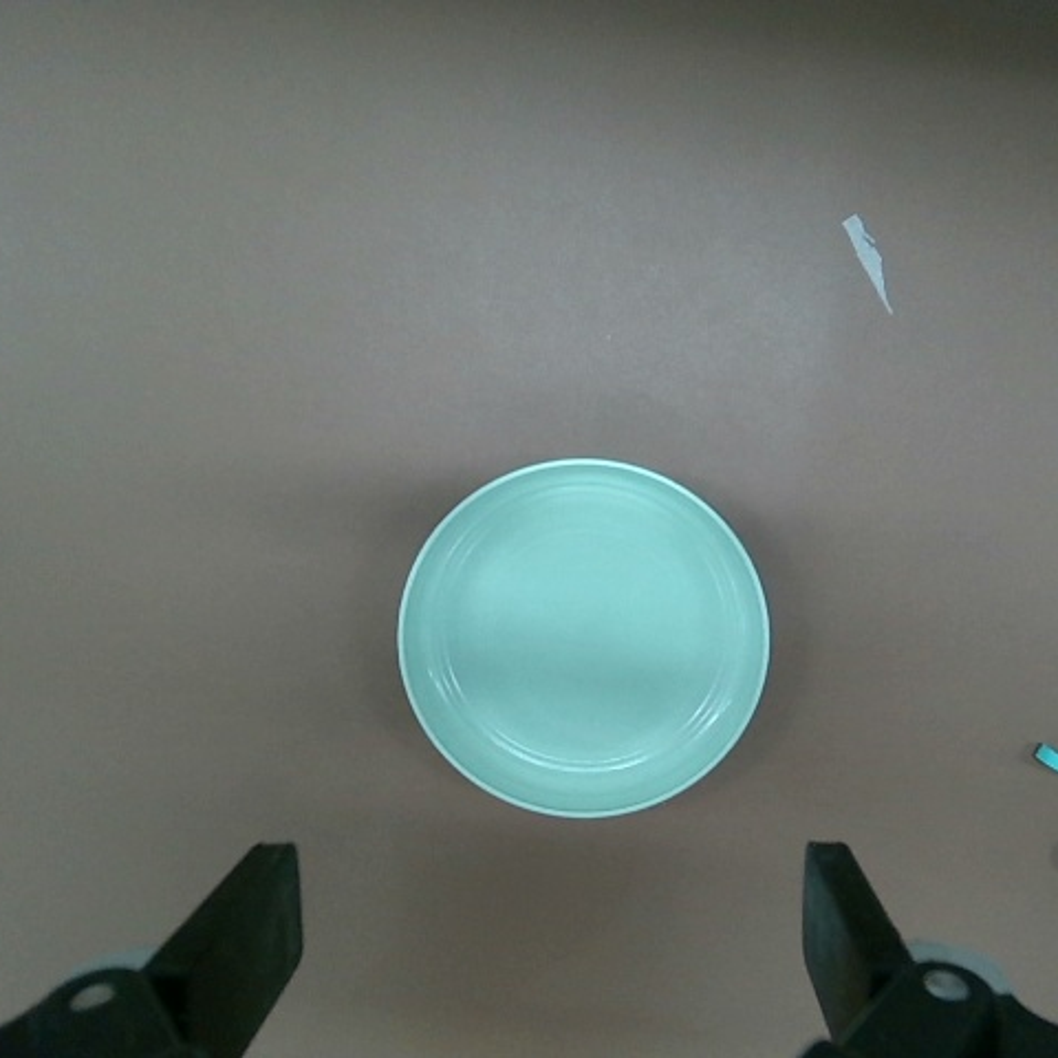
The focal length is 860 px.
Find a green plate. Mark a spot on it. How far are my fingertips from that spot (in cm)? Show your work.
Where the fingertips would meet: at (554, 861), depth ≈ 16.4 cm
Green plate: at (585, 633), depth ≈ 47.8 cm
Forward = object depth − fingertip depth = 47.8 − 16.4 = 31.4 cm
Right of the fingertips ≈ -0.3 cm
Down from the fingertips ≈ -0.9 cm
Distance = √(forward² + right² + down²) = √(31.4² + (-0.3)² + (-0.9)²) = 31.4 cm
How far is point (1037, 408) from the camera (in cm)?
46.2
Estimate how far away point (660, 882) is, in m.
0.507
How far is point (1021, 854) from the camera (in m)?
0.504
